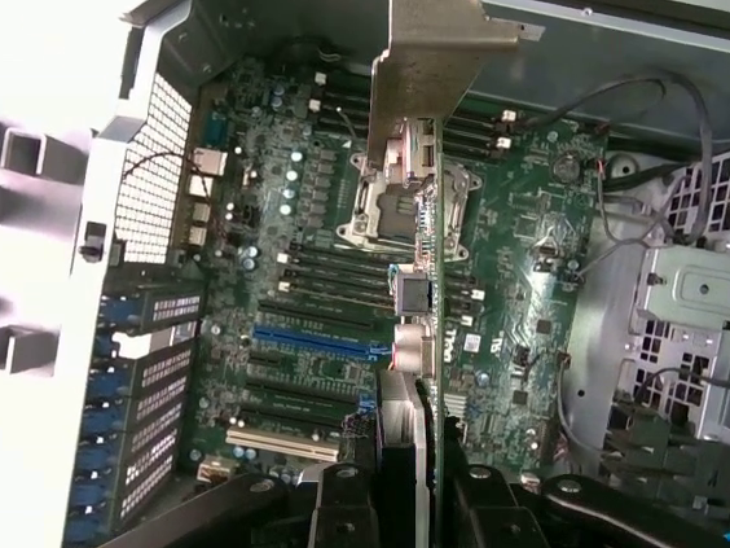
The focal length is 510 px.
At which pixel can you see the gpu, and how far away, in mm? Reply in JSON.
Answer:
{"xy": [431, 294], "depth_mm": 133}

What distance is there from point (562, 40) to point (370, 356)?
0.790 feet

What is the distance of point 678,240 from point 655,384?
0.358ft

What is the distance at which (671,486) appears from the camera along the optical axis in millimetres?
318

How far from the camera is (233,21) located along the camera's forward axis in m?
0.321

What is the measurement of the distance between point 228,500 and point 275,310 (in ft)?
0.970

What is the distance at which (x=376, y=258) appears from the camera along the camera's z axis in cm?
39.2

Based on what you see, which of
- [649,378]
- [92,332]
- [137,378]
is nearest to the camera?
[92,332]

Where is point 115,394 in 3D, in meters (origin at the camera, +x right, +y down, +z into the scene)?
(-0.139, 0.067, 0.283)

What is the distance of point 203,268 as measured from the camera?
39.2cm

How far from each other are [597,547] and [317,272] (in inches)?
12.34

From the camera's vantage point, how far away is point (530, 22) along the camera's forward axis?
0.269 metres

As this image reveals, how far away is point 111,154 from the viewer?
246 millimetres

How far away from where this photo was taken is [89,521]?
11.04 inches

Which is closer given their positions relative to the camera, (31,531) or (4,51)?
(31,531)

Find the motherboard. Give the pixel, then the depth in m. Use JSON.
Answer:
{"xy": [285, 255], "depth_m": 0.375}

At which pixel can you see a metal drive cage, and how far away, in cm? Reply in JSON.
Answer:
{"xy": [712, 308], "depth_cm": 31.4}

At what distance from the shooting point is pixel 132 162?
0.936 feet

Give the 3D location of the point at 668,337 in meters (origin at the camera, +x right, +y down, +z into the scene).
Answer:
(0.224, 0.047, 0.368)

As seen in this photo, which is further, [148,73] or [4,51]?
[4,51]
